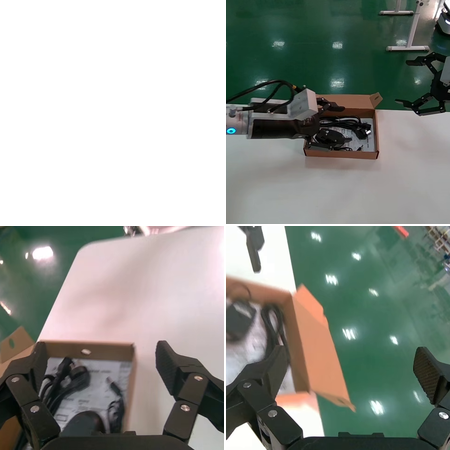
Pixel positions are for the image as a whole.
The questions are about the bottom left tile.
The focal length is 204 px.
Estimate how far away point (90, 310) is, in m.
0.443
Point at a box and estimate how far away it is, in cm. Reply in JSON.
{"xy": [91, 350], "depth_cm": 34.9}
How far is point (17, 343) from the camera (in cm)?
40.0
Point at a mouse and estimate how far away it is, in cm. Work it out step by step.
Location: (86, 424)
Edges: (67, 424), (102, 423)
Size in the image = √((102 - 67)² + (424 - 423)²) = 35 px
Real size ≈ 5.2 cm
Distance from the camera = focal length × real size / size in the image = 204 × 5.2 / 35 = 30.3 cm
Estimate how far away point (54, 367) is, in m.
0.373
